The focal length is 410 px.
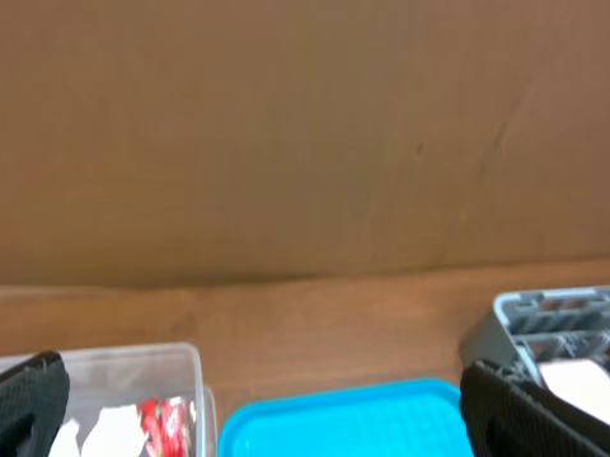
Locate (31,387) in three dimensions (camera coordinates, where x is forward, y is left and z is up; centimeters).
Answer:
(7.6, 5.4, -3.1)

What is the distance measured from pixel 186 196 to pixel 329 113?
0.636 feet

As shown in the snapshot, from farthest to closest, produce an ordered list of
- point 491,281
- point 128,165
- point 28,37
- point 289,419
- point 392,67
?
point 491,281 > point 289,419 > point 128,165 > point 392,67 > point 28,37

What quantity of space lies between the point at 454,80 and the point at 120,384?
1.631 ft

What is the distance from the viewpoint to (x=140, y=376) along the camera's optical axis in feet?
1.498

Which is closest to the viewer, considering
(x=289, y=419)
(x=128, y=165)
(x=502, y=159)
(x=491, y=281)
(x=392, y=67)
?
(x=392, y=67)

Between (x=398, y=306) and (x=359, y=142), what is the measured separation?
272 mm

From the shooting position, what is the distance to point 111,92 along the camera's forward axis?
379mm

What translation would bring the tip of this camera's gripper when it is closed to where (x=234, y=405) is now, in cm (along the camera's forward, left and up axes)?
(39.8, 7.6, -18.1)

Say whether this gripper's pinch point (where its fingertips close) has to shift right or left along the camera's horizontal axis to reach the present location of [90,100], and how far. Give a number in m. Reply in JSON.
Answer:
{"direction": "left", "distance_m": 0.198}

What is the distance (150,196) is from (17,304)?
0.300 meters

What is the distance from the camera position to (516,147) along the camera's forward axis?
51.1 cm

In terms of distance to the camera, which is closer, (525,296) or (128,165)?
(128,165)

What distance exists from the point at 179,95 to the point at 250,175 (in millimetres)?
124

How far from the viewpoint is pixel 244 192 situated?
0.498 meters

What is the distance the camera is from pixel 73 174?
44.0 cm

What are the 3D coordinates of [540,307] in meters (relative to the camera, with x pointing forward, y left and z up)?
(0.533, -0.288, -0.098)

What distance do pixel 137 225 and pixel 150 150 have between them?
122 millimetres

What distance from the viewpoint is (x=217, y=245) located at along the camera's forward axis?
1.843ft

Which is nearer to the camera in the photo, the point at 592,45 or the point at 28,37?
the point at 28,37

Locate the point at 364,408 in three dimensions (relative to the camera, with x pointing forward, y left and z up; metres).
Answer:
(0.503, -0.070, -0.216)

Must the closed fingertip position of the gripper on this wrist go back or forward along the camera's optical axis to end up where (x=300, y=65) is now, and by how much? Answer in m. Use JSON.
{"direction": "forward", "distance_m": 0.298}

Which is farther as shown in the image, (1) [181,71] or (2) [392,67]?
(2) [392,67]

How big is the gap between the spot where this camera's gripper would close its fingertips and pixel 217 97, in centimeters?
35.6

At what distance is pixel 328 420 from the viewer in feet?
1.602

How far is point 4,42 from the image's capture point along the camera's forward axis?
331 millimetres

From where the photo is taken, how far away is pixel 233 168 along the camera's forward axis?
0.467 meters
